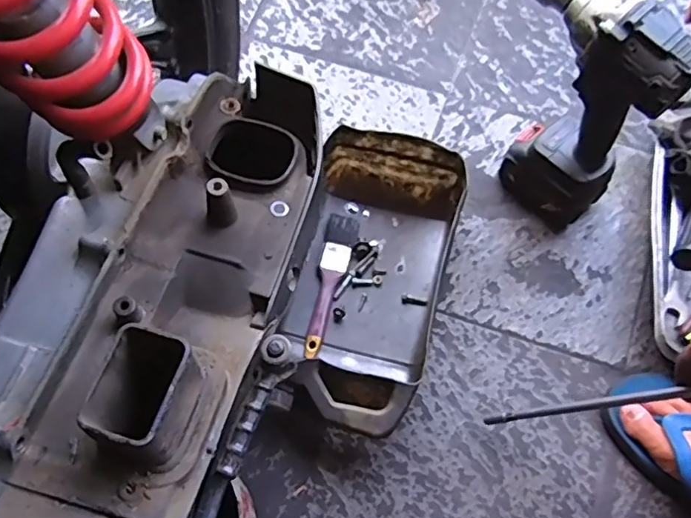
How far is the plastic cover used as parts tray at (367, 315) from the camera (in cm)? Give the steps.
Endpoints: (407, 134), (334, 425)
Physical size ≈ 34.0 cm
Apparent size = sqrt((407 - 334)^2 + (425 - 134)^2) = 300 px
Focal length ≈ 560 px
Distance = focal length * physical size / apparent size = 560 * 34.0 / 300 = 63.5 cm
